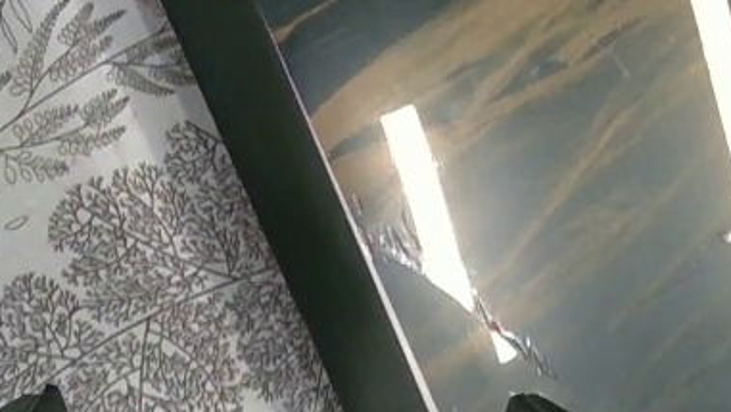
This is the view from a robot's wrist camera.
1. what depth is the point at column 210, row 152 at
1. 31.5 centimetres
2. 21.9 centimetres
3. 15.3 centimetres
2. 21.9 centimetres
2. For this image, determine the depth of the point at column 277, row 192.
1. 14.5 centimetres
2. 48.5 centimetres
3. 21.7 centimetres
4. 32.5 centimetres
3. 21.7 centimetres
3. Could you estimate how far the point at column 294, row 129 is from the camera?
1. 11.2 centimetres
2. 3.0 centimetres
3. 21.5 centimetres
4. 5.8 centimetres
3. 21.5 centimetres
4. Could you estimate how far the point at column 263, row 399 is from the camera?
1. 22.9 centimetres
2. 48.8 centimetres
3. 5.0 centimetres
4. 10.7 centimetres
1. 22.9 centimetres
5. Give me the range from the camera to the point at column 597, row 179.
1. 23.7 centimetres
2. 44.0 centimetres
1. 23.7 centimetres
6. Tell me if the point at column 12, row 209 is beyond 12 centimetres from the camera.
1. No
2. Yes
2. Yes
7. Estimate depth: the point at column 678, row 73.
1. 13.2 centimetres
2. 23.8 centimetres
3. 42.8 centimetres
2. 23.8 centimetres
